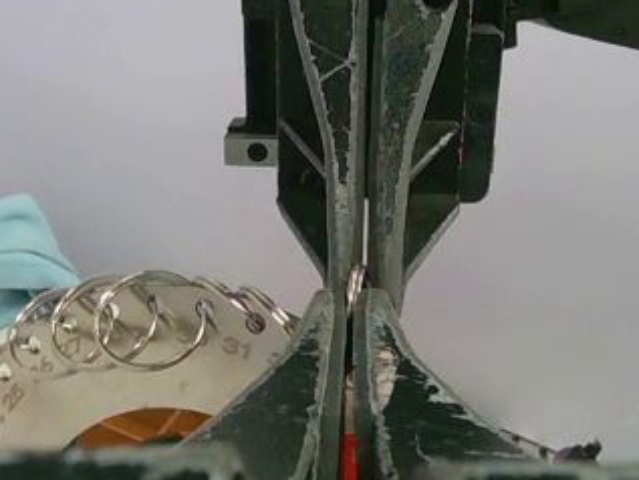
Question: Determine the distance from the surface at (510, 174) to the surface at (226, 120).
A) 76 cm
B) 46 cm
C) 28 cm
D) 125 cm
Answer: C

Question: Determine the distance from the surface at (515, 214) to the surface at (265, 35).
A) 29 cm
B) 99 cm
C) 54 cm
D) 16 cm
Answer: C

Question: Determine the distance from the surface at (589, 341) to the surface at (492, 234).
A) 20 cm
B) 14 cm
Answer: B

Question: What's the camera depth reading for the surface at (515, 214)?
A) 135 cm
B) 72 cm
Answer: B

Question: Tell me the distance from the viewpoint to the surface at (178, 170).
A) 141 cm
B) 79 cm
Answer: B

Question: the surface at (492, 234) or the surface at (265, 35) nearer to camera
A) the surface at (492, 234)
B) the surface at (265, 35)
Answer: B

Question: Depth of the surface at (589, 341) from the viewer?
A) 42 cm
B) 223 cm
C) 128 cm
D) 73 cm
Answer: D

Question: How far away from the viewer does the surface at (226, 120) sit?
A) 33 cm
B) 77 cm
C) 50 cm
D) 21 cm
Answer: B

